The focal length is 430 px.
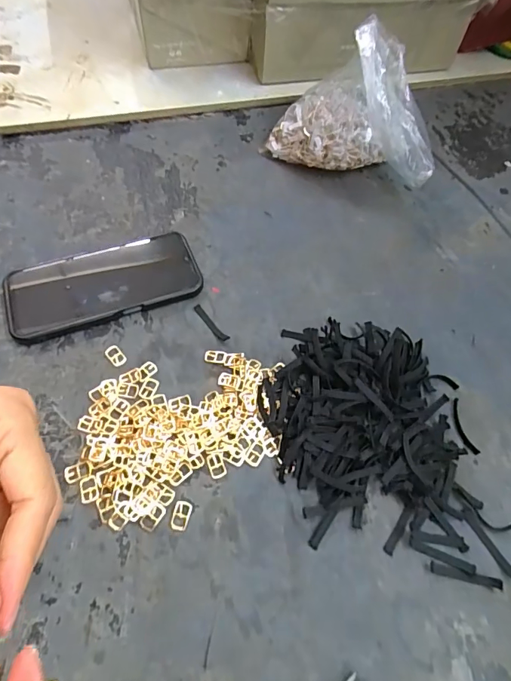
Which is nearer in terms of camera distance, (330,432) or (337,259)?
(330,432)

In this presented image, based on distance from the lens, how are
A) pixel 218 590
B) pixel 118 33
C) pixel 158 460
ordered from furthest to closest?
pixel 118 33, pixel 158 460, pixel 218 590

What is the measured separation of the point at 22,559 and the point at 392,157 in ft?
1.429

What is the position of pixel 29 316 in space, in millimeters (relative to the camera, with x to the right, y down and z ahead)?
(-197, -23, 382)

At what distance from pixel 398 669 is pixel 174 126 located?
56.9cm

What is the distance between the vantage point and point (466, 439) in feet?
1.155

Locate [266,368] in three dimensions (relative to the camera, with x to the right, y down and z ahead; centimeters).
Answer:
(1.0, 2.2, 37.3)

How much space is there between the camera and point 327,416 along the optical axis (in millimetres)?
349

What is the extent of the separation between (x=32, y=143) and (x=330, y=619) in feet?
1.823

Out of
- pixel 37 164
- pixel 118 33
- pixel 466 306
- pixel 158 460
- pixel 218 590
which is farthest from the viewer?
pixel 118 33

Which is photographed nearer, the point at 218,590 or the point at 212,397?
the point at 218,590

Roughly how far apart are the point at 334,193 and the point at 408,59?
0.283 meters

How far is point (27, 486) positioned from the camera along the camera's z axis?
183mm

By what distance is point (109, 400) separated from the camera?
35.1 cm

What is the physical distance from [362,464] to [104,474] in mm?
188

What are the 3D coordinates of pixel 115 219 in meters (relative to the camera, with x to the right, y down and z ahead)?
(-0.146, -0.127, 0.444)

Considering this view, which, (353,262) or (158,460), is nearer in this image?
(158,460)

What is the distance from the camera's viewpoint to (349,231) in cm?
45.6

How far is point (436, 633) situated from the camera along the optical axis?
29.2cm

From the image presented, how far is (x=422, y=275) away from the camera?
17.23 inches

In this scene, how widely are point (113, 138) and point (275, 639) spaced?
20.71 inches

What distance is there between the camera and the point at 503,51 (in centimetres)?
63.8

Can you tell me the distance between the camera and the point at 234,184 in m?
0.490
